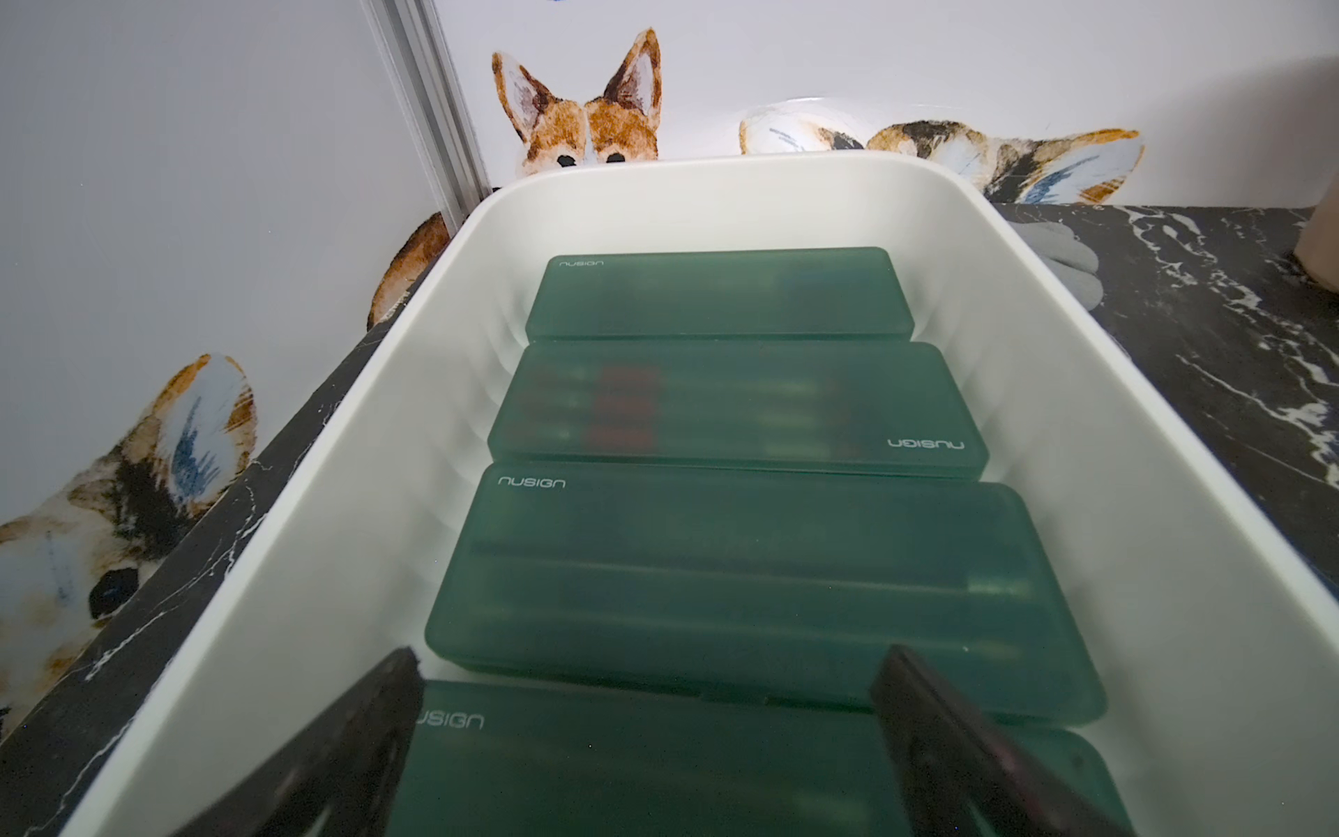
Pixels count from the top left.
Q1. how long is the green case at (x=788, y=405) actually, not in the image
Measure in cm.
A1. 19.3 cm.

